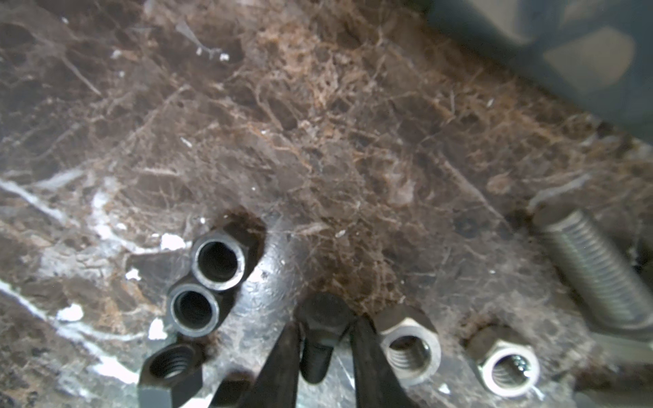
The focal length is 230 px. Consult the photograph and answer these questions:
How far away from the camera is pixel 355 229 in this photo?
0.09 m

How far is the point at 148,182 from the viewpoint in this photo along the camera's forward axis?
0.09 m

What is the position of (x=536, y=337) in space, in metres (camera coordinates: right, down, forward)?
(0.088, 0.052, 0.095)

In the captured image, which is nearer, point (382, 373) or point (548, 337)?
point (382, 373)

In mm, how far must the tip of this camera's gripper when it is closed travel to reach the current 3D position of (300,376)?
25

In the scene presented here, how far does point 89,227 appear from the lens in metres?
0.09

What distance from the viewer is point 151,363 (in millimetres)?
89

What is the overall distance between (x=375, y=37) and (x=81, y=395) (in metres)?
0.19

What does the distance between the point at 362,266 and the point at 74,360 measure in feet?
0.45

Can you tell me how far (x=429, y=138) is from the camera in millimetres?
85

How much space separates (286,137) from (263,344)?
0.08 meters

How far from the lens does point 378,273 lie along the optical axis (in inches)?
3.68

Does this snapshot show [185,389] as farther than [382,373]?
Yes

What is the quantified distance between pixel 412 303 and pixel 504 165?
0.06 meters

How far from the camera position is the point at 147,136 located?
8.8 centimetres

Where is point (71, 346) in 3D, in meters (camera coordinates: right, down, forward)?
(-0.115, 0.061, 0.104)

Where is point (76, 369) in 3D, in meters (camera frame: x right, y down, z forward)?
(-0.115, 0.072, 0.106)

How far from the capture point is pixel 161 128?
87mm

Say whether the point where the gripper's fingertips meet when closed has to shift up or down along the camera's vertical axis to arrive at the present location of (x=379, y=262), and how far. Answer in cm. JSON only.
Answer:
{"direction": "up", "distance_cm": 2.8}

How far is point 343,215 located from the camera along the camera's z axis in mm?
90

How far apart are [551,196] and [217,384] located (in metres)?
0.16

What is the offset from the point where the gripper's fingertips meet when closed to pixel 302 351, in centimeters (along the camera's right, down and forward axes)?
(-0.9, 0.4, -0.5)

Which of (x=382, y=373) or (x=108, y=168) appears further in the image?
(x=108, y=168)

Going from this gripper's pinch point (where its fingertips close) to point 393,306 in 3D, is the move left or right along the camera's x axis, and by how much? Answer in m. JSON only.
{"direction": "right", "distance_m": 0.028}

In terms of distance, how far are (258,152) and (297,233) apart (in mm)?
33
